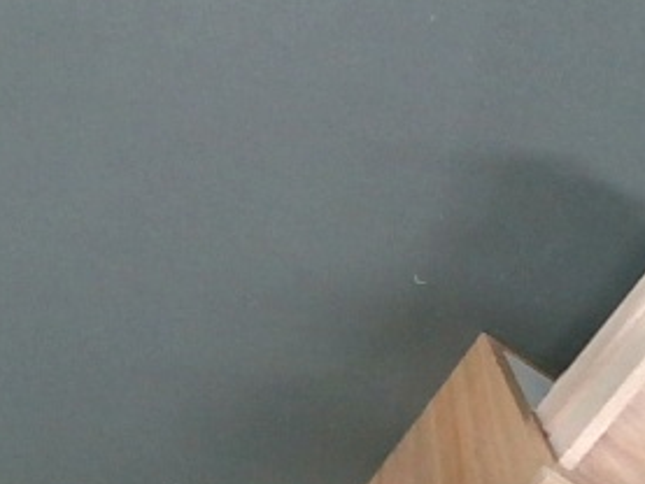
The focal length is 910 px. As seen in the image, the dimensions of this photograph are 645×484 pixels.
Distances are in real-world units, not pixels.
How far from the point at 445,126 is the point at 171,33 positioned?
182 millimetres

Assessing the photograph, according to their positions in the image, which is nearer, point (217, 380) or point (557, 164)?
point (557, 164)

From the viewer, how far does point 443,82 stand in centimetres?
57.2

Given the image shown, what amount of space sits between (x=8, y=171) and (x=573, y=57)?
369mm

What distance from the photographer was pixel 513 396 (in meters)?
0.49

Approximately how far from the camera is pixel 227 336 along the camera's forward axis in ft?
2.02

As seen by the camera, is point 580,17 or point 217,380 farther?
point 217,380

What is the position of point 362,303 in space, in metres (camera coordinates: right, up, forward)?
(0.026, -0.042, 0.607)

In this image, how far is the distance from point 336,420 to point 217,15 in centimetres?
28.1

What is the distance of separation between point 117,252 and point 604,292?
32.5 centimetres

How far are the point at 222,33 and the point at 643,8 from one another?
25.8cm

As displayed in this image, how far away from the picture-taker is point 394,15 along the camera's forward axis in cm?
56.4

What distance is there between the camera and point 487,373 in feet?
1.80

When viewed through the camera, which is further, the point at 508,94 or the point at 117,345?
the point at 117,345

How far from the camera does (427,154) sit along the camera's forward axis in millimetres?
583

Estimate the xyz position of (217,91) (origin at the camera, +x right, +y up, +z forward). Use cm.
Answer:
(-6.6, 9.4, 57.8)

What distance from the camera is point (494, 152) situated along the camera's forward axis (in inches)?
22.88

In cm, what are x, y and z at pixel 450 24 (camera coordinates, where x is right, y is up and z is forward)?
(7.8, 13.3, 56.4)

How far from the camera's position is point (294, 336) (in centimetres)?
61.3

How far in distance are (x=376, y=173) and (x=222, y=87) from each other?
11.2 cm

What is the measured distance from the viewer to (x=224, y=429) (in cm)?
63.0
